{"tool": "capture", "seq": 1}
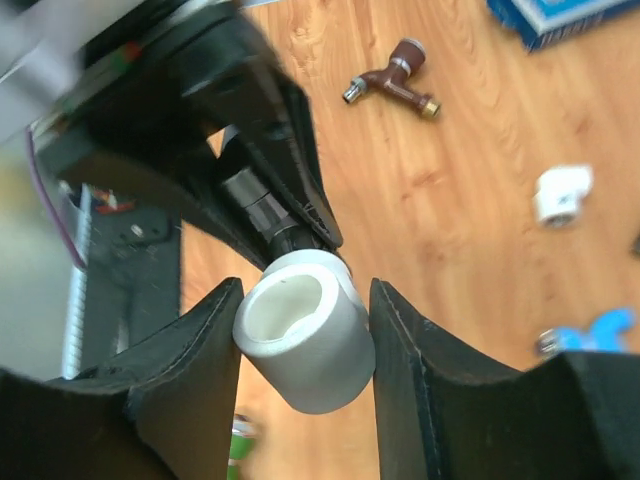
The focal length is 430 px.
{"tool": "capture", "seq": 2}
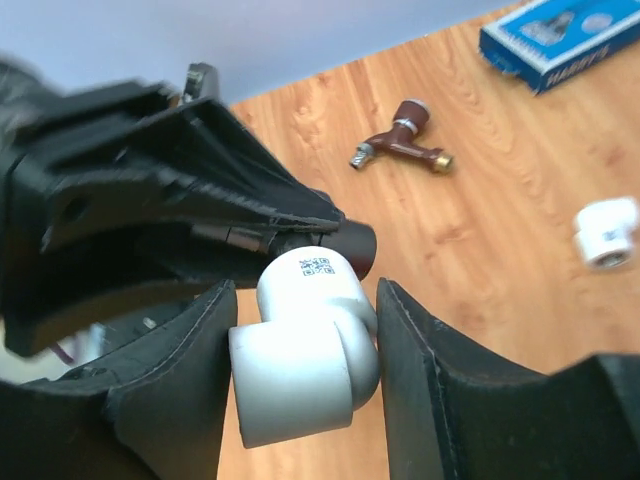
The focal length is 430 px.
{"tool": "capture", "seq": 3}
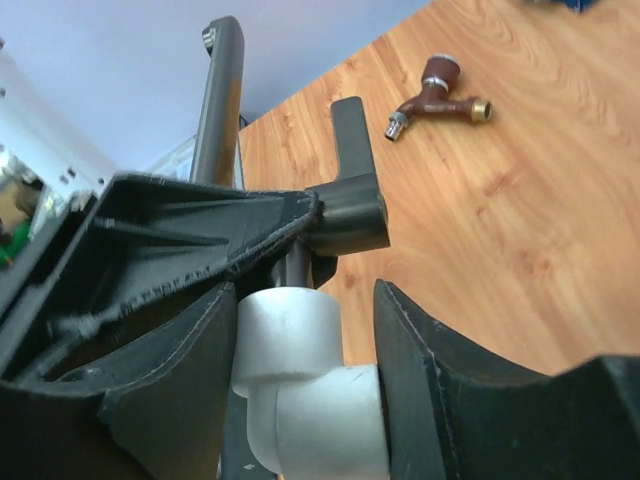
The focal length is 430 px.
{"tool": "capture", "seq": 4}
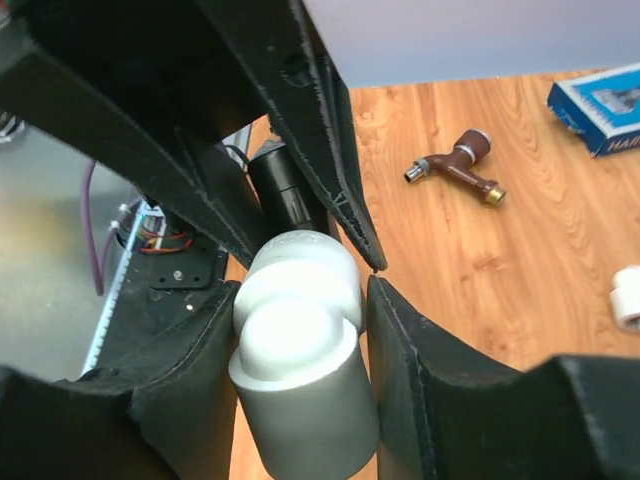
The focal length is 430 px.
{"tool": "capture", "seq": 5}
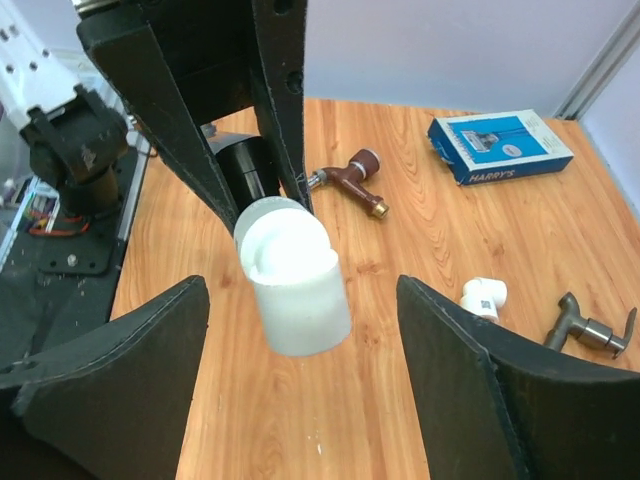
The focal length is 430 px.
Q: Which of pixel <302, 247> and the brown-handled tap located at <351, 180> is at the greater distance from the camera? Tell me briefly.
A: My answer is the brown-handled tap located at <351, 180>.
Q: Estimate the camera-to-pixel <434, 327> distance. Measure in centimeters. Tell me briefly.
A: Approximately 11.2 centimetres.
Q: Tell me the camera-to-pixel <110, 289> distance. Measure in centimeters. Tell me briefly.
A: Around 44.9 centimetres.
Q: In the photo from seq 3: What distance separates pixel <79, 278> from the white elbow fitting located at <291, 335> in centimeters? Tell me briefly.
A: About 7.6 centimetres, straight-line.
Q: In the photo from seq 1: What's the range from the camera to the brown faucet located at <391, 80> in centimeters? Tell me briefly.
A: Its depth is about 50.7 centimetres.
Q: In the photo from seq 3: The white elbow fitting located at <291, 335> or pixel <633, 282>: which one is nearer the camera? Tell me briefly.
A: Pretty sure it's the white elbow fitting located at <291, 335>.
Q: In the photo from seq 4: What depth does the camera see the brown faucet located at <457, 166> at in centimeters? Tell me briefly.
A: About 51.1 centimetres.
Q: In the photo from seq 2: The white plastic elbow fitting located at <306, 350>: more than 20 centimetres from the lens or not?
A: No
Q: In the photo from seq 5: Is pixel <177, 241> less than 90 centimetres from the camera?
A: Yes
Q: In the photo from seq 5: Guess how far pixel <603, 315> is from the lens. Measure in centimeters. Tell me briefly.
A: Its depth is about 53.2 centimetres.
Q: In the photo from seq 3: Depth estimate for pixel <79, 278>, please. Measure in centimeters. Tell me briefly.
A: 14.1 centimetres or so.
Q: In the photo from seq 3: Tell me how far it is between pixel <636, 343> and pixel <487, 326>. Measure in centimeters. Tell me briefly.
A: Roughly 9.6 centimetres.
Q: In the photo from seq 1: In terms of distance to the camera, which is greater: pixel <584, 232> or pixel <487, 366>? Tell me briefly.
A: Looks like pixel <584, 232>.
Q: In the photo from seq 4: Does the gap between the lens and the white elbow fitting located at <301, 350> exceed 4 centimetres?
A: Yes
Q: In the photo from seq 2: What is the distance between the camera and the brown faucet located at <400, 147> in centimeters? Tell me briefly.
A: Its depth is about 49.0 centimetres.
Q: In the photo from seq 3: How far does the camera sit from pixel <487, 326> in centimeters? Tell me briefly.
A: Maybe 35.1 centimetres.
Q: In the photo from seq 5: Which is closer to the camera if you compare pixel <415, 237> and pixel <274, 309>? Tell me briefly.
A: The closer one is pixel <274, 309>.
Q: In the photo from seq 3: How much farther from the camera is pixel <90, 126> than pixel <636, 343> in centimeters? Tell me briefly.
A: 39.3 centimetres, approximately.
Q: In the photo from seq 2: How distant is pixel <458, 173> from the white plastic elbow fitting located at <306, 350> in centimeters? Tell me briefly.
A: Somewhere around 41.0 centimetres.
